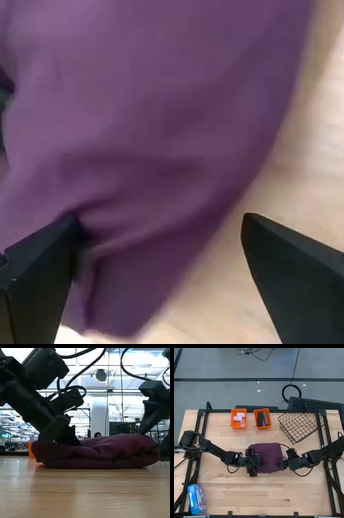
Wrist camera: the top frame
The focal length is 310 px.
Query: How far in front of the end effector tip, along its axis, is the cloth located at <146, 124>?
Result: roughly 0.022 metres
